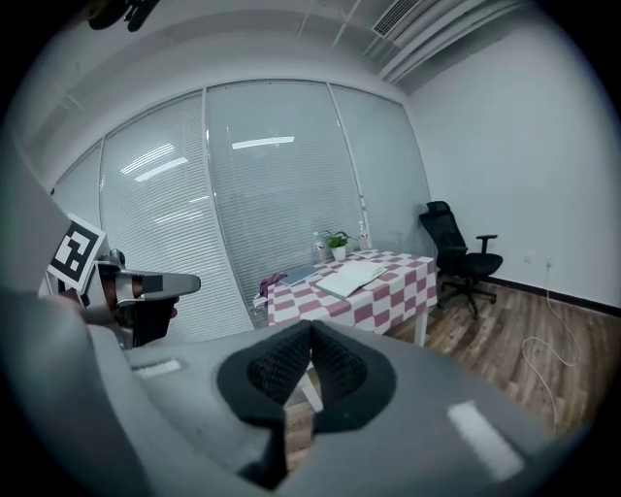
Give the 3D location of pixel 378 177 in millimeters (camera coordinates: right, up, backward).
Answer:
(621, 645, -1205)

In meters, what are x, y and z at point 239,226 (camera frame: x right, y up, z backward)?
(-0.479, 0.135, -0.907)

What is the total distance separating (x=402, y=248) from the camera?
4.477 feet

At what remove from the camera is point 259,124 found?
0.86 m

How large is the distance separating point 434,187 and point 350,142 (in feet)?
3.99

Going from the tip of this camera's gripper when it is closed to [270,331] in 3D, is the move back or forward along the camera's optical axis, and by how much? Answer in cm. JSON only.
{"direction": "back", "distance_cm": 2.0}

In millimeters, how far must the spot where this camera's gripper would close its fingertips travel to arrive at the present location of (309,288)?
591

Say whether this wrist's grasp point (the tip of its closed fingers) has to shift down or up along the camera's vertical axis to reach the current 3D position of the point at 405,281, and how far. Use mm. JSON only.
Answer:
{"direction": "down", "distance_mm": 92}

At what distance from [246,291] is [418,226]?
182.2 centimetres

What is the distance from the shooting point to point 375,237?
123.3 cm

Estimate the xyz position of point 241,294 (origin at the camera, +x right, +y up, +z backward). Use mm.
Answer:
(-488, -330, -932)

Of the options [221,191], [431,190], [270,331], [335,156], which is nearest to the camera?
[270,331]

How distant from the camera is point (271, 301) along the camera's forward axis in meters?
0.63

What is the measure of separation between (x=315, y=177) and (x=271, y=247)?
23.96 inches

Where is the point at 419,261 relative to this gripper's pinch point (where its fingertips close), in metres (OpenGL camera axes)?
(0.549, -0.020, -0.529)

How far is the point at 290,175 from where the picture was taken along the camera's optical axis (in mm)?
975

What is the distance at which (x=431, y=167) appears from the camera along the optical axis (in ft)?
4.45

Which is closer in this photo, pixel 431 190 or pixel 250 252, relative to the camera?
pixel 250 252

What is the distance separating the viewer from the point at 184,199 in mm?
769

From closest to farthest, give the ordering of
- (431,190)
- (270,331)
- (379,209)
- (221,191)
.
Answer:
(270,331), (221,191), (379,209), (431,190)

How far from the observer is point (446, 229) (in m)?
1.27

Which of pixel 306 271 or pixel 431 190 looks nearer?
pixel 306 271

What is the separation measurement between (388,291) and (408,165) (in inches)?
60.97

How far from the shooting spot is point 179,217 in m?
0.77

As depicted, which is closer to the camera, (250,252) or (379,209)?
(250,252)

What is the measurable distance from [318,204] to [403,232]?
94.8 centimetres

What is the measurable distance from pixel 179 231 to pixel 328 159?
120.2cm
